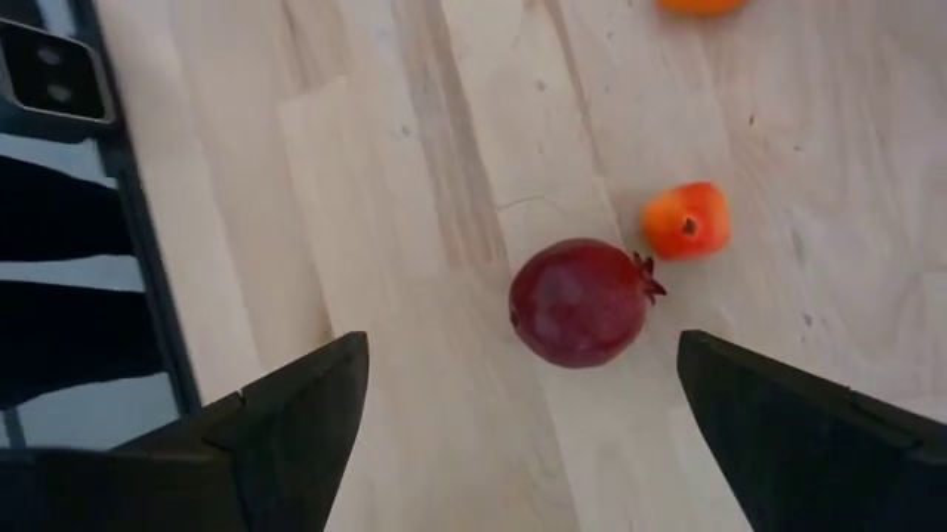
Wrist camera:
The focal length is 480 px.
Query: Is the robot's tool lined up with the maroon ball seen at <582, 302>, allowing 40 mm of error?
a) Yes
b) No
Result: a
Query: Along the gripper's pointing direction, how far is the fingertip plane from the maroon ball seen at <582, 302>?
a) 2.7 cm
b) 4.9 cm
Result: b
